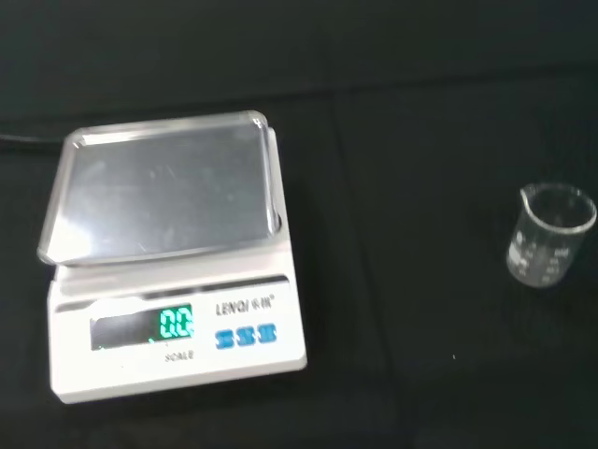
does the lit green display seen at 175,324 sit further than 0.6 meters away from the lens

No

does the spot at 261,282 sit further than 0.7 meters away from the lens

No

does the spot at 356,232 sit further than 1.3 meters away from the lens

No

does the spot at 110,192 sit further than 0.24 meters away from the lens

Yes

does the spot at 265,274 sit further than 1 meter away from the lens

No

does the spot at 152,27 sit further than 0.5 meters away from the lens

Yes

